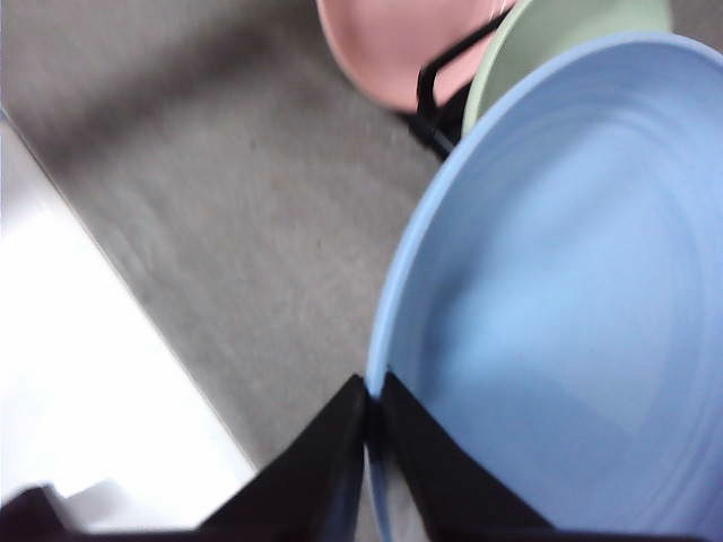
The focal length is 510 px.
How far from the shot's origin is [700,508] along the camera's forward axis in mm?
187

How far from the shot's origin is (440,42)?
1.483 ft

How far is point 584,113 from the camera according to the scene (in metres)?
0.154

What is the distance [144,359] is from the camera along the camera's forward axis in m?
0.399

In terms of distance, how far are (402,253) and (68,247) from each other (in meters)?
0.404

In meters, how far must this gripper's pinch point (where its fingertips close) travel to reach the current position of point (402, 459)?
0.039

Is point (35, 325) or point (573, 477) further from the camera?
point (35, 325)

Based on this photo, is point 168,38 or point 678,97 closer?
point 678,97

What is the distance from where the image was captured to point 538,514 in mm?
69

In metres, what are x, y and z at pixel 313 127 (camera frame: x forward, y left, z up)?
(0.464, 0.052, 0.130)

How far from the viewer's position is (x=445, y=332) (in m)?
0.153

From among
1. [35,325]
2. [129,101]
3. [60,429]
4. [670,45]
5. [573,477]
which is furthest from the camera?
[129,101]

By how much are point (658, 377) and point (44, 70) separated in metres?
0.553

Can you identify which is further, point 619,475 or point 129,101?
point 129,101

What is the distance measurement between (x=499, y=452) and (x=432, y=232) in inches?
3.05

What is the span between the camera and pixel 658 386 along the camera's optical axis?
0.194m

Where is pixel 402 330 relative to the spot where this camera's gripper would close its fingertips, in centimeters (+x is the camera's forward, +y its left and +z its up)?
(1.7, -0.8, 1.3)

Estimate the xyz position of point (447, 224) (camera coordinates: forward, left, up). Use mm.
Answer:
(141, -21, 13)

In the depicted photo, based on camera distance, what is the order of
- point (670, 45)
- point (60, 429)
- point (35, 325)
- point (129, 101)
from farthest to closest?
point (129, 101) > point (35, 325) > point (60, 429) > point (670, 45)

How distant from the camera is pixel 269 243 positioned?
42.9 centimetres

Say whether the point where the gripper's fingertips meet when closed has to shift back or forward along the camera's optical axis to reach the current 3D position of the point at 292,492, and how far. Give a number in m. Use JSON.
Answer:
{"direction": "back", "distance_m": 0.049}

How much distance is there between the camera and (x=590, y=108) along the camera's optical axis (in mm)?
154

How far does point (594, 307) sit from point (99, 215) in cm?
40.6

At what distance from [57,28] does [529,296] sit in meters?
0.540

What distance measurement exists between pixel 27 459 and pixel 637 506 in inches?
15.80

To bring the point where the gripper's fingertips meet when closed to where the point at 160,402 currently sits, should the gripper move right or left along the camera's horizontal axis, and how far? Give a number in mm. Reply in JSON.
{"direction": "left", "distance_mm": 160}

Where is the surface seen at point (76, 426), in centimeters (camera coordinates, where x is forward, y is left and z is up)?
(38.3, 22.0, -11.8)
